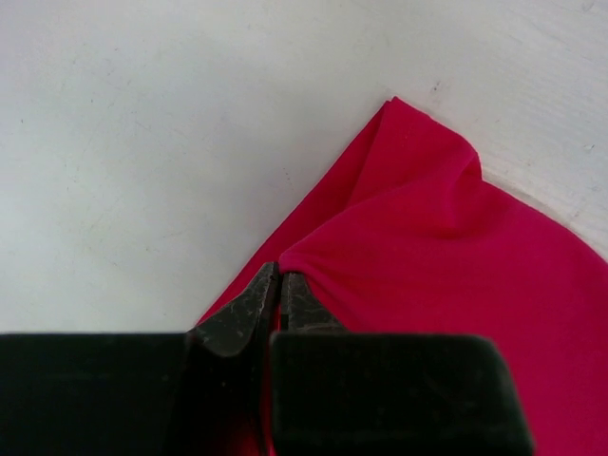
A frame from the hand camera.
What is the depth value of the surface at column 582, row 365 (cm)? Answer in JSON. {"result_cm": 17.9}
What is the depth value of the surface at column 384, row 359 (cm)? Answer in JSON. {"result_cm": 3.3}
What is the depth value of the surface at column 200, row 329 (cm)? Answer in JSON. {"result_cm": 8.3}
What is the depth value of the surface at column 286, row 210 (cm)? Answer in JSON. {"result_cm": 20.3}
